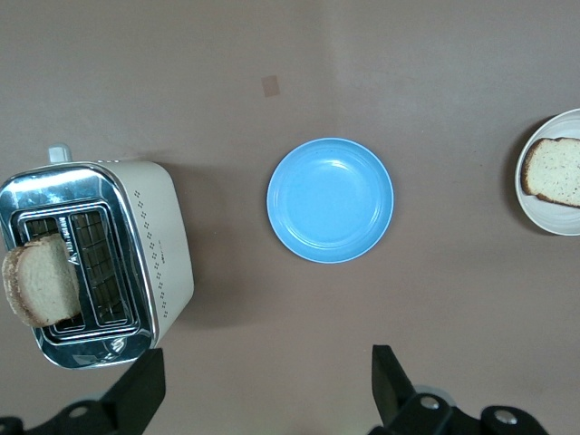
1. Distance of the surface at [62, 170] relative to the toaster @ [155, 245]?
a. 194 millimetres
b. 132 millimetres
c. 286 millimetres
b
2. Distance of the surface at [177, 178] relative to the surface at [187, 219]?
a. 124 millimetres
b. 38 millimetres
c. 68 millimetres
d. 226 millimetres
c
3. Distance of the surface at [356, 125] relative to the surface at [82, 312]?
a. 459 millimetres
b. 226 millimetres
a
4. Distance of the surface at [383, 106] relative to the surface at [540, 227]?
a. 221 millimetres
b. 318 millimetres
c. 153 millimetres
b
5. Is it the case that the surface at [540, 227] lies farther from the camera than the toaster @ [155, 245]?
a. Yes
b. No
a
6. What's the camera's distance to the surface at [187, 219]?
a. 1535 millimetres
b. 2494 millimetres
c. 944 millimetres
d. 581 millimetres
d
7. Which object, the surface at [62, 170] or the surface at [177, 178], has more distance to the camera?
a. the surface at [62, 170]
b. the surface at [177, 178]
b
